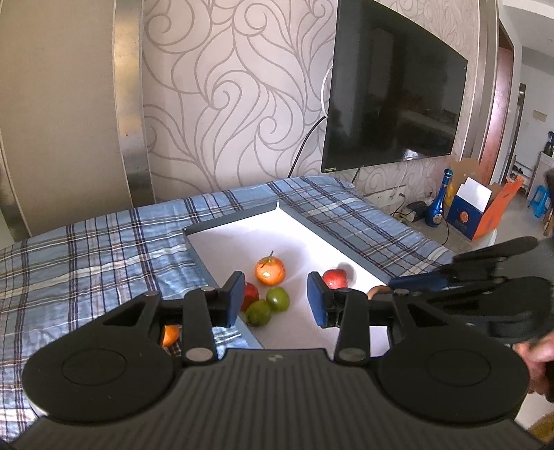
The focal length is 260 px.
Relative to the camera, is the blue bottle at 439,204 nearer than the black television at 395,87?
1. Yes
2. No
2.
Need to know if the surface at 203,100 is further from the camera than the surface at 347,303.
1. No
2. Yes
2.
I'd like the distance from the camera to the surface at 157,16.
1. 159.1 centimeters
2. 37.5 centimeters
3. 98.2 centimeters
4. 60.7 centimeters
2.
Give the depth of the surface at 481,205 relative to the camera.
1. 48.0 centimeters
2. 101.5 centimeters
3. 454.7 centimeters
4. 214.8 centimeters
2.
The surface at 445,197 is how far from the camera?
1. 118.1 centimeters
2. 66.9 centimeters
1.
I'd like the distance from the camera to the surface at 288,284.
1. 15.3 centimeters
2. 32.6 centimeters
2.
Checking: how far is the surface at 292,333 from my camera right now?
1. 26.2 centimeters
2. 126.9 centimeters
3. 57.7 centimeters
1.
